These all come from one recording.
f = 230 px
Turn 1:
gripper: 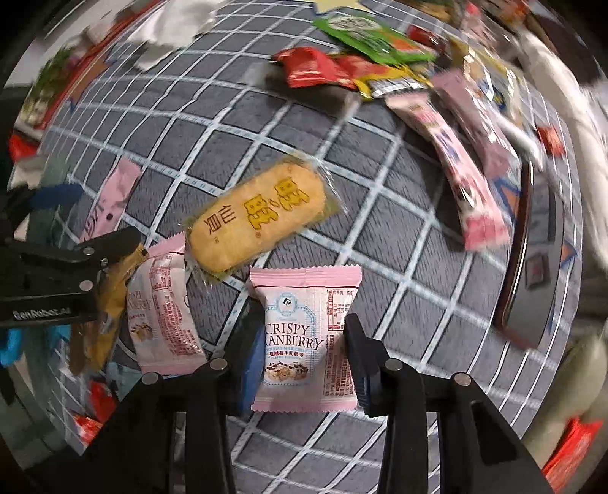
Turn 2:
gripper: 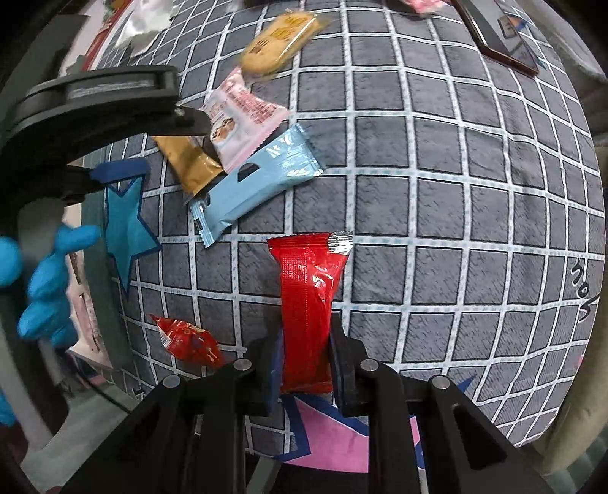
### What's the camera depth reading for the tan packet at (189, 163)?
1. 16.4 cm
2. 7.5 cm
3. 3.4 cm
1.

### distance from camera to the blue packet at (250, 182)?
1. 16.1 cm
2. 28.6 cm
1.

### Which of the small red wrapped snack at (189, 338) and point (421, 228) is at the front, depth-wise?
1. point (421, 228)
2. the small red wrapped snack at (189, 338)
1.

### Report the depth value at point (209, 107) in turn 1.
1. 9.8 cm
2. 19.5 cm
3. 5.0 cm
2.

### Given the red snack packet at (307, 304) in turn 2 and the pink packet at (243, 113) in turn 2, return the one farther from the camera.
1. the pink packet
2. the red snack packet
1.

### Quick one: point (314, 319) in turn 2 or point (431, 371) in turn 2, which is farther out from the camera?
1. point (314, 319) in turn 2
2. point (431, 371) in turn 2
2.

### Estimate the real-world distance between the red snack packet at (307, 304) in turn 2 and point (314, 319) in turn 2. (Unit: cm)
0.8 cm.

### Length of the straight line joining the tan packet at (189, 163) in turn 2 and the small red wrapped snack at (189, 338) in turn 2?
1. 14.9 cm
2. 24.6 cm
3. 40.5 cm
1.

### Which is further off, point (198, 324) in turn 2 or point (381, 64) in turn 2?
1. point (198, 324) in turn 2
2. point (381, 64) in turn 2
1.

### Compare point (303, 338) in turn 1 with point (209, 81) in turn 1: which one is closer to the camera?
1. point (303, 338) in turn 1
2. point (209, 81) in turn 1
1.

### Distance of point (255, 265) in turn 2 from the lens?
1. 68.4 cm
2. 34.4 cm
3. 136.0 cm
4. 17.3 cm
4.

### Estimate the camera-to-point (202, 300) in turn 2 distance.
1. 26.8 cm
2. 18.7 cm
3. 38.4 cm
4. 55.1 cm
2.

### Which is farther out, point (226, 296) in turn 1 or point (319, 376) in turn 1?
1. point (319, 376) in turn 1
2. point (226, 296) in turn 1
2.

